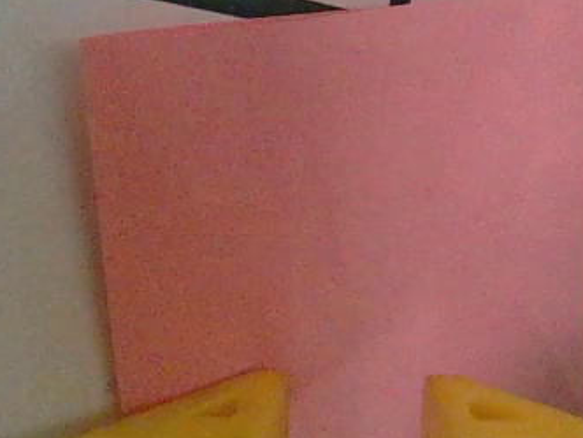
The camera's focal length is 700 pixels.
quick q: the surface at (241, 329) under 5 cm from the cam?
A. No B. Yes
A.
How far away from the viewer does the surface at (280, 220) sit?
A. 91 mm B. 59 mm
A.
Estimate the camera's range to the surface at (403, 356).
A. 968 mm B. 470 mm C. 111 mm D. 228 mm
C.
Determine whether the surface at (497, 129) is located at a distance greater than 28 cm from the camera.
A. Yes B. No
B.
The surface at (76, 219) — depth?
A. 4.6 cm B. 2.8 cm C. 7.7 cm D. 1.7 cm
C.
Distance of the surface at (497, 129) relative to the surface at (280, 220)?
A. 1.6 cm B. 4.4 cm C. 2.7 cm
B.
